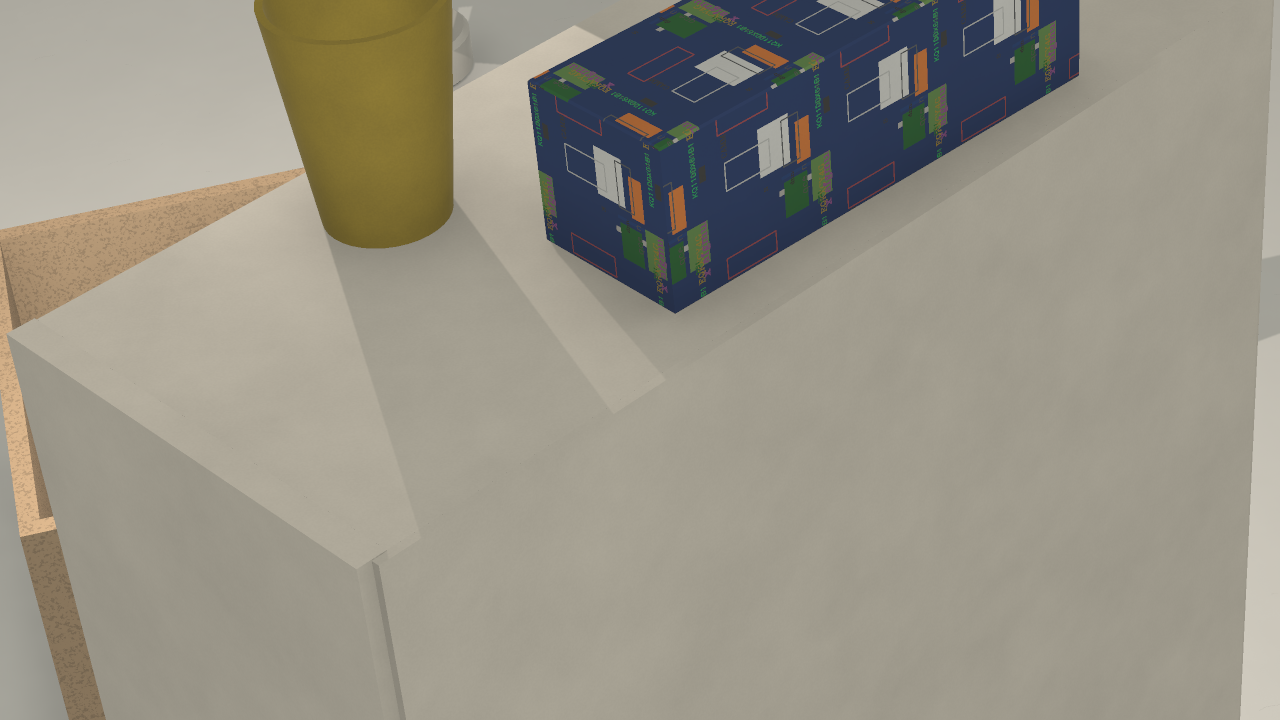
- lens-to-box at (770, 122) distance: 1.02 meters
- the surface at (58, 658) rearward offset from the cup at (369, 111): 0.57 meters
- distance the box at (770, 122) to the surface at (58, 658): 0.72 meters
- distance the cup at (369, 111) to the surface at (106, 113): 1.23 meters
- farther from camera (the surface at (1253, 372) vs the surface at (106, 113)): The surface at (106, 113)
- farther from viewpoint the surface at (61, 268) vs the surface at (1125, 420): The surface at (61, 268)
